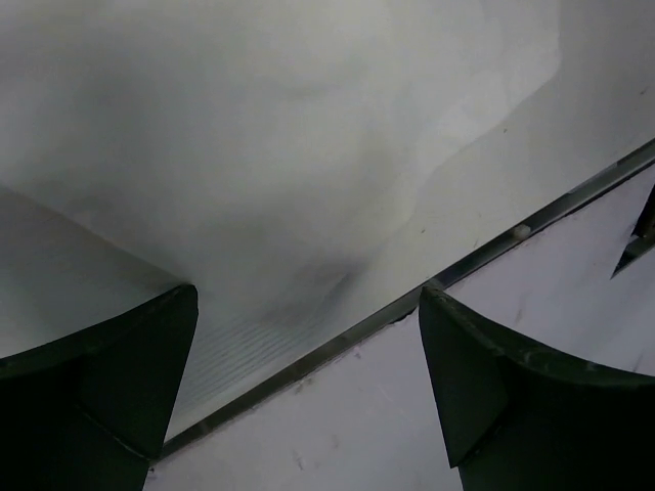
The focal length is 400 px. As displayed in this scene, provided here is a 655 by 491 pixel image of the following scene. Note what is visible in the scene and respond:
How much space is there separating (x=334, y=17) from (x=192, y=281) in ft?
0.323

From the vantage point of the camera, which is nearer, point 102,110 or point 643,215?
point 102,110

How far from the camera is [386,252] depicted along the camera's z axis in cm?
18.8

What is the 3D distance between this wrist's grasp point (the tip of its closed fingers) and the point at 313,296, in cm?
3.1

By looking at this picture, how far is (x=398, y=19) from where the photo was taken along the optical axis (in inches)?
5.12

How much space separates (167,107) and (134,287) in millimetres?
61

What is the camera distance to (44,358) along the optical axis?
8.0 centimetres

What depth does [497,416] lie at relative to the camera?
0.266 feet

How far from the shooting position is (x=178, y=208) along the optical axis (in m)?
0.127

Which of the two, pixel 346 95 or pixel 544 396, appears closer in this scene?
pixel 544 396

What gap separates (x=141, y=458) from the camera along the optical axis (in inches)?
4.20

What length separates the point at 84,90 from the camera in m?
0.098

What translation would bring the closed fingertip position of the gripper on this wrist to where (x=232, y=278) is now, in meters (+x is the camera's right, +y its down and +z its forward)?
(-0.028, -0.006, 0.004)

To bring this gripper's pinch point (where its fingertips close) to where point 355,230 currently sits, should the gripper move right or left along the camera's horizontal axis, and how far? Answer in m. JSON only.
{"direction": "right", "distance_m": 0.021}

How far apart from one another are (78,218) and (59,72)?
39 millimetres

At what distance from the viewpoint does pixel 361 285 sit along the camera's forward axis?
0.192 m

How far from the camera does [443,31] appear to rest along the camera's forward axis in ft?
0.461

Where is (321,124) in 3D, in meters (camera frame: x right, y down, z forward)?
(0.001, -0.043, 0.137)

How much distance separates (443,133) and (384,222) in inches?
1.74

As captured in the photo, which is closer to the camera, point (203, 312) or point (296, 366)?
point (203, 312)

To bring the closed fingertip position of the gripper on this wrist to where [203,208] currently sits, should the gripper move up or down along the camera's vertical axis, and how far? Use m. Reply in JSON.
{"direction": "up", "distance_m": 0.030}

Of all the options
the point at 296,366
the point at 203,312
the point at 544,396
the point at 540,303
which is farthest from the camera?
the point at 540,303

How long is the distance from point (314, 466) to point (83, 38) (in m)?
0.261

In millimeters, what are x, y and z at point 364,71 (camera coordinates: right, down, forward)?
(15, -60, 134)

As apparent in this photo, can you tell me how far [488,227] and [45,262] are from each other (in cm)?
20.2

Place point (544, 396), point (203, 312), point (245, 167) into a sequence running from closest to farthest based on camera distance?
1. point (544, 396)
2. point (245, 167)
3. point (203, 312)

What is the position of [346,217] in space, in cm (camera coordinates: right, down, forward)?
(1.1, -1.3, 16.5)
